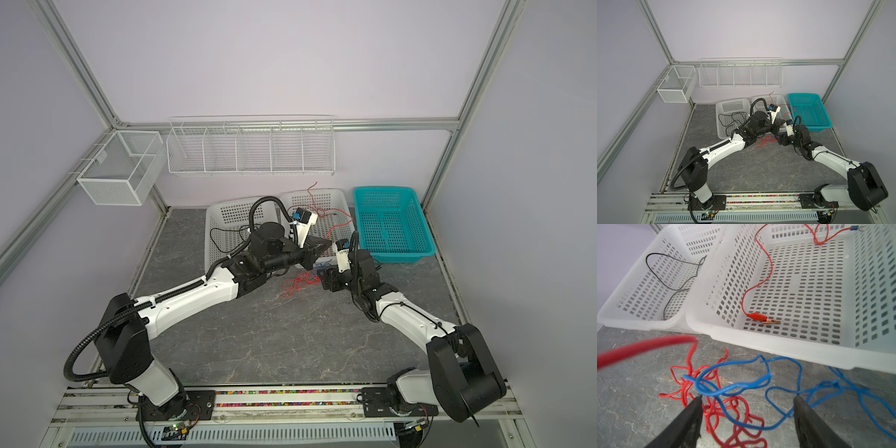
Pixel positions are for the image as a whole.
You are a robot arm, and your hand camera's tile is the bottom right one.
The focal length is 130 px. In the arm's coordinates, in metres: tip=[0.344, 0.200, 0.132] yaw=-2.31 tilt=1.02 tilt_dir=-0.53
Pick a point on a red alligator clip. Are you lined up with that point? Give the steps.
Red alligator clip: pixel (762, 318)
Going straight down, the gripper lands at: (771, 405)
Error right in the image ≈ -0.001 m
Error up in the image ≈ 0.139 m
Image right, in the arm's axes = (cos(yaw), sin(yaw)) = (cos(-2.31), sin(-2.31)) = (-0.674, -0.739)
Image up, in the arm's axes = (-sin(yaw), cos(yaw)) = (0.739, -0.674)
Move = error right · image right + error up · image up = -0.001 · (-0.674, -0.739) + 0.139 · (0.739, -0.674) = (0.103, -0.093) m
Target = tip + move = (0.344, 0.200) + (0.103, -0.093) = (0.447, 0.107) m
Length of the move = √(0.103² + (-0.093)²) = 0.139 m
Lined up (within 0.02 m)? 0.139 ≥ 0.02, so no
